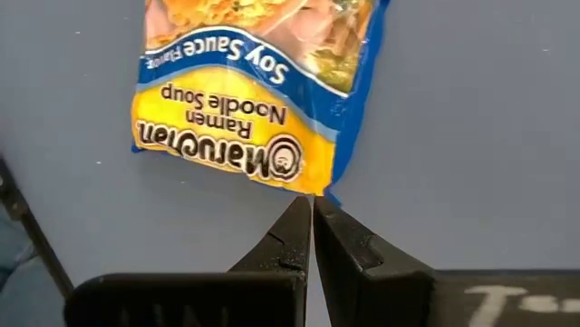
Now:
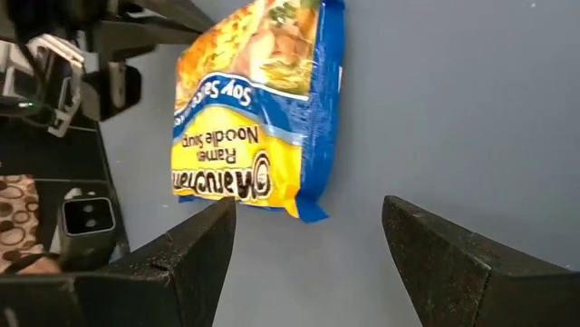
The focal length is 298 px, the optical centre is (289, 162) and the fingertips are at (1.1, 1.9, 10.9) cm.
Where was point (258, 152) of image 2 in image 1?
[281, 134]
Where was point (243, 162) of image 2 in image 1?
[258, 139]
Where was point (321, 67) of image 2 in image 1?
[362, 66]
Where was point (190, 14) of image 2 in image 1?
out of view
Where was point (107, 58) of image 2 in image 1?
out of view
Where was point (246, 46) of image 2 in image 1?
[294, 18]
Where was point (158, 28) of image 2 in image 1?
out of view
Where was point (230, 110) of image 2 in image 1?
[251, 80]
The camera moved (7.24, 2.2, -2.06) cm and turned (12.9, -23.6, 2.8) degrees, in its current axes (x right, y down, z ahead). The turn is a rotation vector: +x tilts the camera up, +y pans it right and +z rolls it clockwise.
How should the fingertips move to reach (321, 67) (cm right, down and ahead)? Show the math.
In image 1: (362, 66)
Lens distortion: small
Corrected for the turn = (362, 66) rotated by (-12.9, 23.6, -2.8) degrees = (504, 118)
Parallax in x = 504 - 321 = 183 px
Pixels from centre = 504 - 289 = 215 px
Depth = (focal length · move right - pixels from centre · move ahead) / parallax = (298 · 7.24 - 215 · (-2.06)) / 183 = (2157.52 - (-442.9)) / 183 = 2600.42 / 183 = 14.2 cm
Right of the camera = (x - centre x) · depth / focal length = (321 - 289) · 14.2 / 298 = 1.5 cm
Down from the camera = (y - centre y) · depth / focal length = (67 - 162) · 14.2 / 298 = -4.5 cm
Offset = (right, down, depth) - fingertips = (1.5, -4.5, 14.2) - (1.1, 1.9, 10.9) = (0.4, -6.4, 3.3) cm
Between the fingers? no
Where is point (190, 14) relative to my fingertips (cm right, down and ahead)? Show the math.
In image 1: out of view, so can't triangulate
Estimated depth ≈ 20.3 cm
Right of the camera = (x - centre x) · depth / focal length = (190 - 289) · 20.3 / 298 = -6.7 cm
Down from the camera = (y - centre y) · depth / focal length = (14 - 162) · 20.3 / 298 = -10.1 cm
Offset = (right, down, depth) - fingertips = (-6.7, -10.1, 20.3) - (1.1, 1.9, 10.9) = (-7.8, -12.0, 9.4) cm
Between the fingers? no
